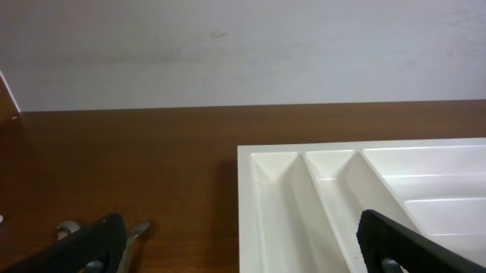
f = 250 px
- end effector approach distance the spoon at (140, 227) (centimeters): 14.7
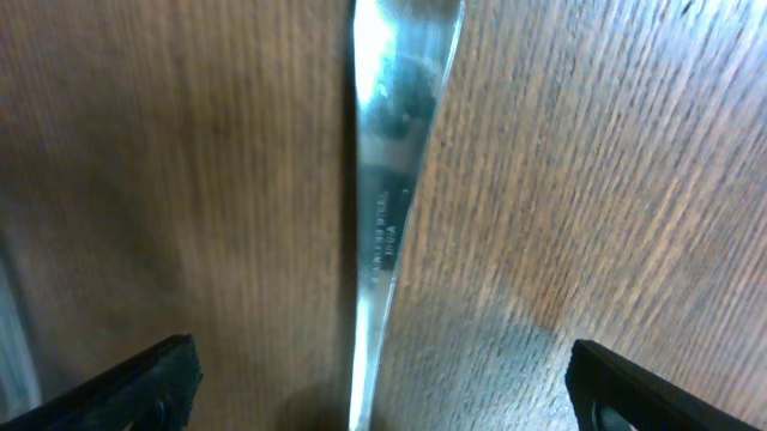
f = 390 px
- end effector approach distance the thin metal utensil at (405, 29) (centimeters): 1.1
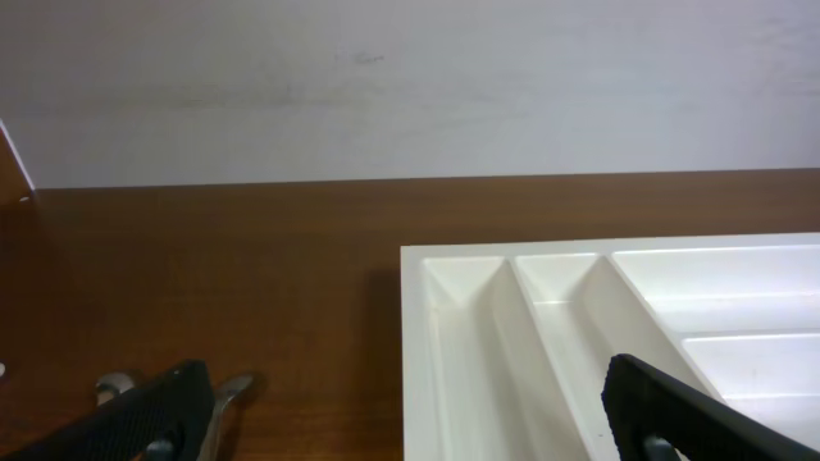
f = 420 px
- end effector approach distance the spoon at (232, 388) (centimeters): 14.2
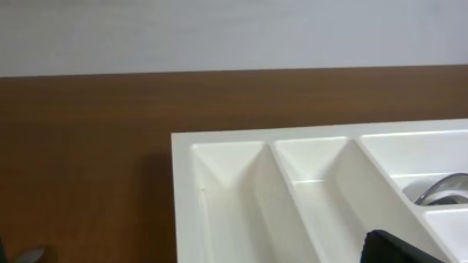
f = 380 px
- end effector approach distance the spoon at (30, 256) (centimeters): 14.9
